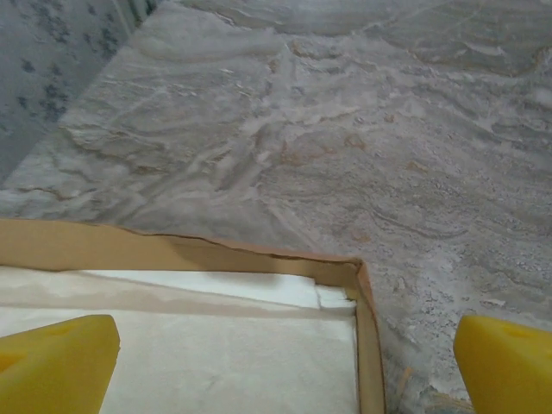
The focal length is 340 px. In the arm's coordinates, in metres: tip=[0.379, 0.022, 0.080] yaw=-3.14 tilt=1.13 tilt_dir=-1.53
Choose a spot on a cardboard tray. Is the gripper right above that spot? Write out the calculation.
Cardboard tray: at (173, 252)
Where the gripper would land: (293, 373)
Offset right in the picture: about -0.046 m
Offset up in the picture: about 0.040 m
Picture right, in the arm's axes = (cos(yaw), sin(yaw)) = (cos(-3.14), sin(-3.14)) = (-1.000, -0.002)
Picture up, in the arm's axes = (-sin(yaw), cos(yaw)) = (0.002, -1.000)
Move = offset right * picture right + offset up * picture up = -0.046 * (-1.000, -0.002) + 0.040 * (0.002, -1.000) = (0.046, -0.040) m
Goal = tip + move = (0.379, 0.022) + (0.046, -0.040) = (0.425, -0.018) m
Distance to move = sqrt(0.046^2 + (-0.040)^2) = 0.061 m
Lined up (within 0.02 m)? 0.061 >= 0.02, so no
